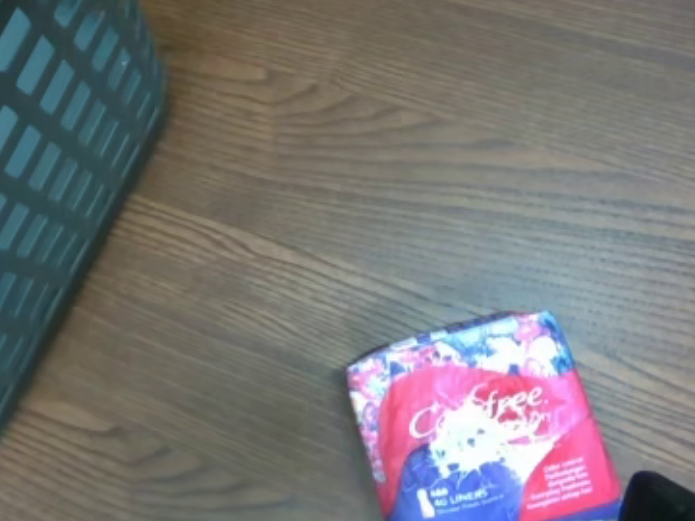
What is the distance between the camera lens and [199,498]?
16.38 inches

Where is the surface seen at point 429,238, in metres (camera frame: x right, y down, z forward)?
(0.055, -0.015, 0.445)

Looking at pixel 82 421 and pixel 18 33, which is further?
pixel 82 421

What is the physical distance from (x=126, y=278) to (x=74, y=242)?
0.221ft

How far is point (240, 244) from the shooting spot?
450 millimetres

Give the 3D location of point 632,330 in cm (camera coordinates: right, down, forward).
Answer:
(18.3, 4.6, 42.6)

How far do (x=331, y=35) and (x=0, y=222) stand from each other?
284mm

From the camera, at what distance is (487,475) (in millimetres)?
354

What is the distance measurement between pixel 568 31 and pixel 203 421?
1.241 feet

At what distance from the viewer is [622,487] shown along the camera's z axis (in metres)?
0.406

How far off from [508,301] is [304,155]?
0.177 meters

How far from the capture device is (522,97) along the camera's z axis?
18.18 inches

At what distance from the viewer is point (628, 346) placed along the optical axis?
1.392 feet

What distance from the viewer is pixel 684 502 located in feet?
0.265

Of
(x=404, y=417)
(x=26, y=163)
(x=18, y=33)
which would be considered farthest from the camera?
(x=404, y=417)

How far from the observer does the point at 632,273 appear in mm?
434

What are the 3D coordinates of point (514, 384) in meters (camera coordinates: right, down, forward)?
(0.094, 0.071, 0.367)

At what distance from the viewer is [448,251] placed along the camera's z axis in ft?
1.450

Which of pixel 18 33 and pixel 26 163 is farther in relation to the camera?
pixel 26 163

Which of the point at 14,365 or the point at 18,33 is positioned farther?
the point at 14,365

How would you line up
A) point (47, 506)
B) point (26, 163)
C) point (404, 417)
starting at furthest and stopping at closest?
point (47, 506) > point (404, 417) > point (26, 163)

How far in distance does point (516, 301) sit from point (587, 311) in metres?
0.046

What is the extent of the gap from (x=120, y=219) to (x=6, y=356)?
0.443 ft
